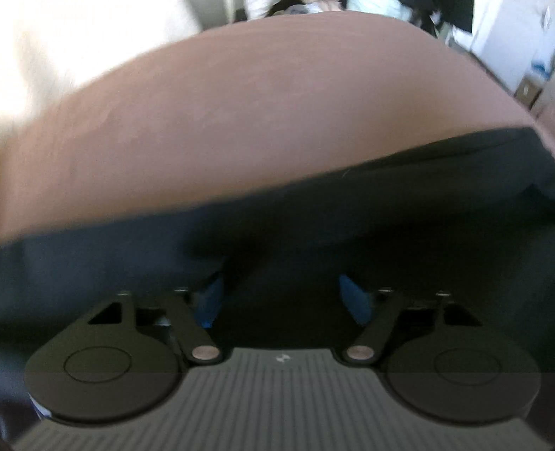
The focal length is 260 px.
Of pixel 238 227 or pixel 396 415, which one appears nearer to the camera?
pixel 396 415

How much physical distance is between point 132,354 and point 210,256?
3.61 inches

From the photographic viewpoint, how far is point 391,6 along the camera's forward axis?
0.602 m

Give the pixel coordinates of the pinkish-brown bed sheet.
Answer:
(243, 120)

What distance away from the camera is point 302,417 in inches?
1.73

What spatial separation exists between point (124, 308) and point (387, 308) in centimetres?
9.0

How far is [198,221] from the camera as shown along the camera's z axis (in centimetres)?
15.0

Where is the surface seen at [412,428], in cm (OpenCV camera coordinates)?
(2.7, 4.2, 3.7)

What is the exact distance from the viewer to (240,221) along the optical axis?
0.493 ft

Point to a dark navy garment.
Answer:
(314, 226)

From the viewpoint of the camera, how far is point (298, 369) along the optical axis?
5.8 centimetres

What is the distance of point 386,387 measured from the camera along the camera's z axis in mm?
49

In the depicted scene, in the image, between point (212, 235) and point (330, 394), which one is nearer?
point (330, 394)

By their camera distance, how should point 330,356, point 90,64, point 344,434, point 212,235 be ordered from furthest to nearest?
point 90,64
point 212,235
point 330,356
point 344,434

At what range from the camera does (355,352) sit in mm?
61

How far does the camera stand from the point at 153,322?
8.1cm

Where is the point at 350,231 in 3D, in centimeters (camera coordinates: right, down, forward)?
(4.4, 0.3, 15.7)

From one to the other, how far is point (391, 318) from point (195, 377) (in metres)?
0.060

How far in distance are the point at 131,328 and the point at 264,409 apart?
47 millimetres
